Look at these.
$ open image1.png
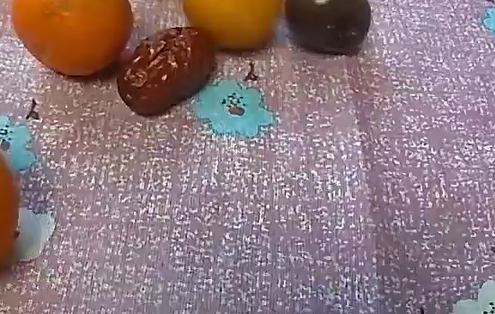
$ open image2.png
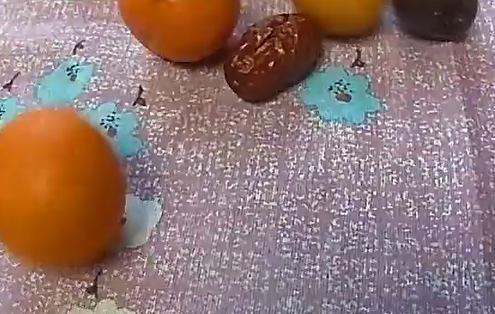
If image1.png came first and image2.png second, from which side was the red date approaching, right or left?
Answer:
Left
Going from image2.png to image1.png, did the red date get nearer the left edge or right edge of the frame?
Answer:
Left edge
